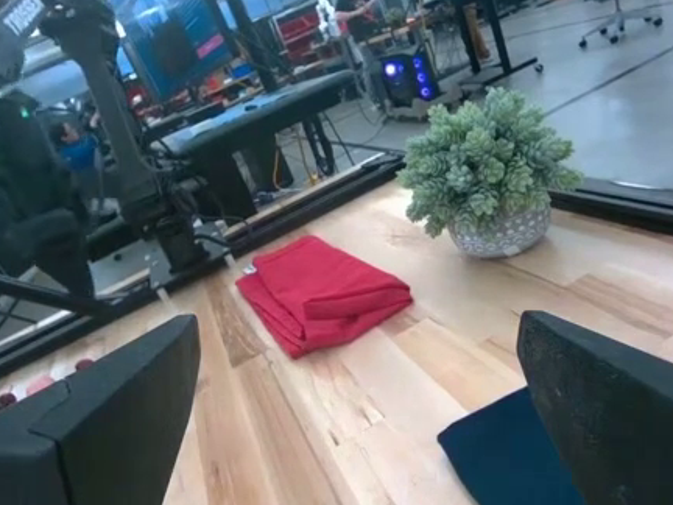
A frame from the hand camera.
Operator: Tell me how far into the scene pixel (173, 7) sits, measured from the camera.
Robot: 107.0 centimeters
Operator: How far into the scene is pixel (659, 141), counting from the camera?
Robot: 250.9 centimeters
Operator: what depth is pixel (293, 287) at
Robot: 57.1 centimeters
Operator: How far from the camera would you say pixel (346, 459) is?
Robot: 33.2 centimeters
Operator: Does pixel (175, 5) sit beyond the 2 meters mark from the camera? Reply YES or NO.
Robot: NO
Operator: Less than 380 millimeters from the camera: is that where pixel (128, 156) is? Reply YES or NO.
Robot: NO
